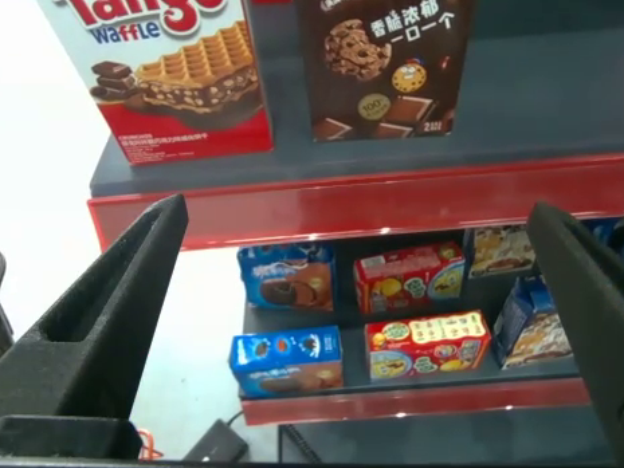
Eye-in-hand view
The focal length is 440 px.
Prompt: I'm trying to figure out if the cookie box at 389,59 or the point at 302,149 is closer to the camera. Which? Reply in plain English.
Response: Between the cookie box at 389,59 and the point at 302,149, the one closer to the camera is the cookie box at 389,59.

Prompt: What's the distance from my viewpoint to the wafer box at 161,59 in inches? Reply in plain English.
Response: Seen from the camera, the wafer box at 161,59 lies at a depth of 9.1 inches.

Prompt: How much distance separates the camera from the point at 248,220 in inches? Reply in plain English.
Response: The point at 248,220 sits 11.4 inches from the camera.

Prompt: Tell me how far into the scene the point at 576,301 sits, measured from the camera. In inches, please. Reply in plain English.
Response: The distance between the camera and the point at 576,301 comes out to 3.9 inches.

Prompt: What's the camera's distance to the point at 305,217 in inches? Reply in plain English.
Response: From the viewpoint of this photo, the point at 305,217 is 11.3 inches away.

